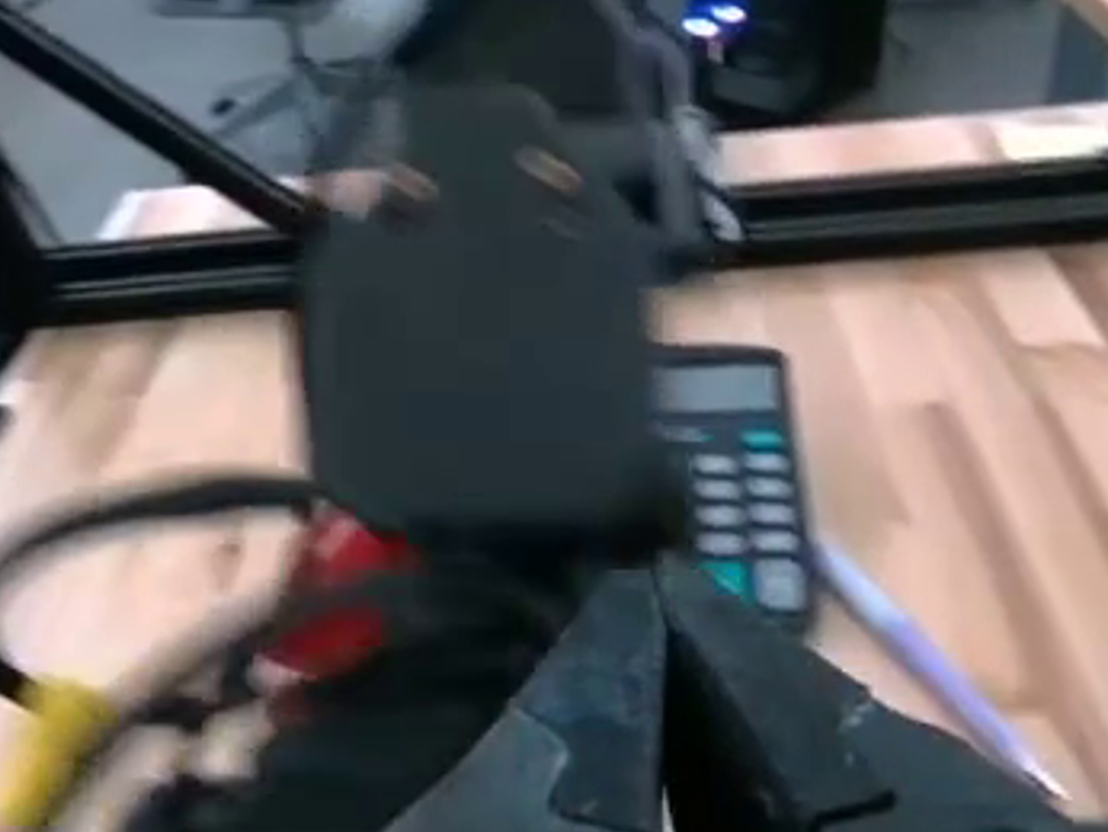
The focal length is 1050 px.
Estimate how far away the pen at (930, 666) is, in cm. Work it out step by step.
Real size ≈ 13.3 cm
Edge pixels: (813, 546), (1059, 799)
Size in pixels = √((1059 − 813)² + (799 − 546)²) = 353 px
Distance = focal length × real size / size in pixels = 1050 × 13.3 / 353 = 39.6 cm
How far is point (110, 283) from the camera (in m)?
0.673
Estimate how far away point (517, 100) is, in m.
0.173
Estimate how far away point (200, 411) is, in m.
0.583
